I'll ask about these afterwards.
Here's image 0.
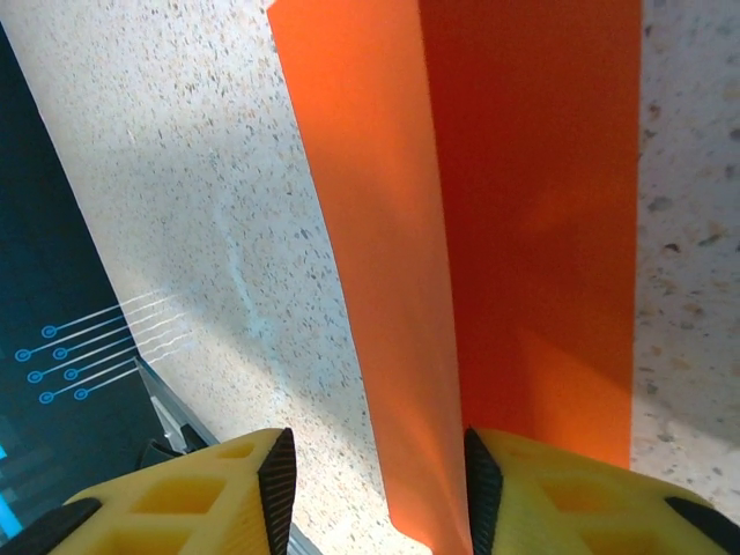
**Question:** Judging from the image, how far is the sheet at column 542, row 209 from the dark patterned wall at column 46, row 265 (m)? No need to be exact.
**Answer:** About 0.72 meters.

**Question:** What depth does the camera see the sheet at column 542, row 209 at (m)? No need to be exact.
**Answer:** About 0.09 meters.

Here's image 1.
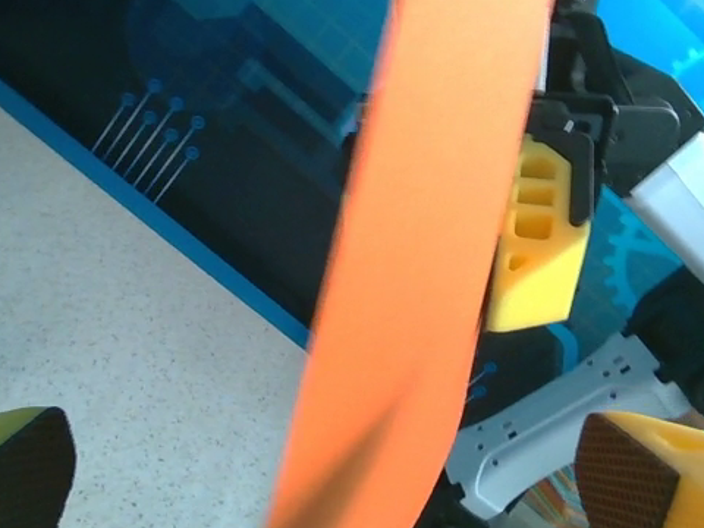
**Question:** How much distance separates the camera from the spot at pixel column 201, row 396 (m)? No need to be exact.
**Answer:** About 0.59 meters.

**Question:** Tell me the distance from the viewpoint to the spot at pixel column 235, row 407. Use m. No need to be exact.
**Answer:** About 0.61 meters.

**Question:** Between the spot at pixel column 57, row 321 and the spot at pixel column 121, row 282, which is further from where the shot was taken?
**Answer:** The spot at pixel column 121, row 282.

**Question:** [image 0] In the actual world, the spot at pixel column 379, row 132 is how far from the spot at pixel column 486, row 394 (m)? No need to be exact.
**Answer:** About 0.08 meters.

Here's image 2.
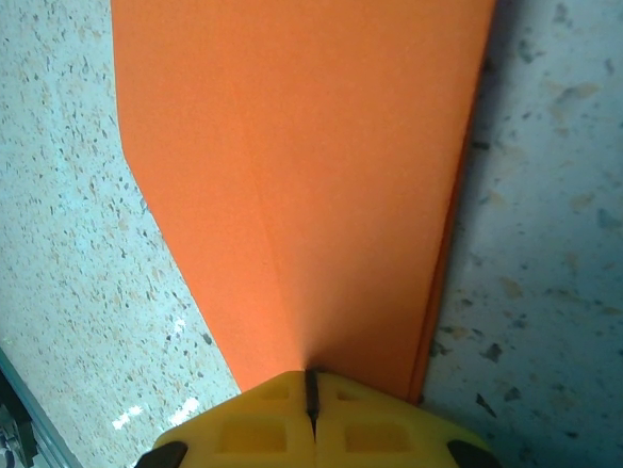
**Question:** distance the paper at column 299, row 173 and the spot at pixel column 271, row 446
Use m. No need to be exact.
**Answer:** About 0.05 meters.

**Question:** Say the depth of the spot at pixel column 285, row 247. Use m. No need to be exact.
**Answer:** About 0.08 meters.

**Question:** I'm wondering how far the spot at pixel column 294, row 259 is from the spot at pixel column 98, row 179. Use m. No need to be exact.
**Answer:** About 0.09 meters.

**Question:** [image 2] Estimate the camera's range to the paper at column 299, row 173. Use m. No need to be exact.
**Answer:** About 0.08 meters.

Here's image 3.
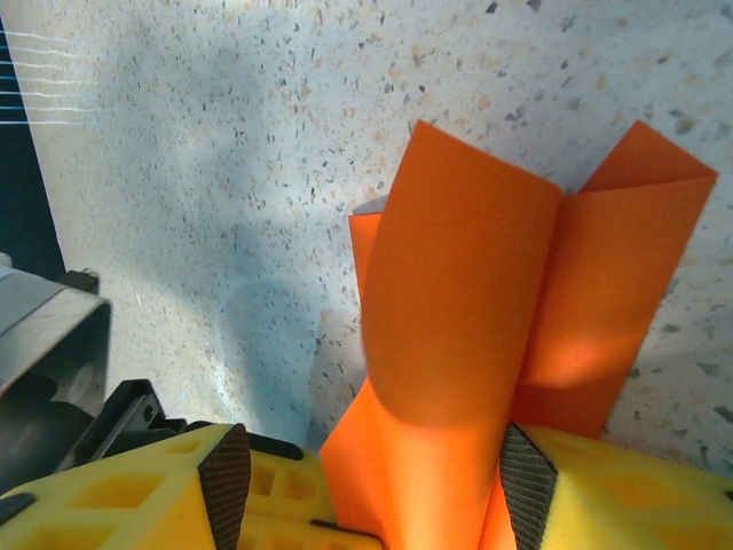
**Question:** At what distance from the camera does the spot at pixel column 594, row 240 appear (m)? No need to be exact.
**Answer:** About 0.07 meters.

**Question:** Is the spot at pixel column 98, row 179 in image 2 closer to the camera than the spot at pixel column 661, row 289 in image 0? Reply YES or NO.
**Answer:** NO.

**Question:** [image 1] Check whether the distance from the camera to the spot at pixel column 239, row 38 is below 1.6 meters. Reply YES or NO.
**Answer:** YES.

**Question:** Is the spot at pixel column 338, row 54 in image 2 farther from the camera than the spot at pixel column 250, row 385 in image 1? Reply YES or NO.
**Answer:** NO.

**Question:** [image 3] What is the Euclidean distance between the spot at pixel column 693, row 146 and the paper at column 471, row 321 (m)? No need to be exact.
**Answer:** About 0.04 meters.

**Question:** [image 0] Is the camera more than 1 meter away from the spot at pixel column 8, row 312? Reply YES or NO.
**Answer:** NO.

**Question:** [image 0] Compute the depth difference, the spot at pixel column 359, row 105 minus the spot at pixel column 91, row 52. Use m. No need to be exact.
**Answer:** About -0.17 meters.

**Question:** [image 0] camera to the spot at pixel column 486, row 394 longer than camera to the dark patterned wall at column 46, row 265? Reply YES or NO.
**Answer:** NO.

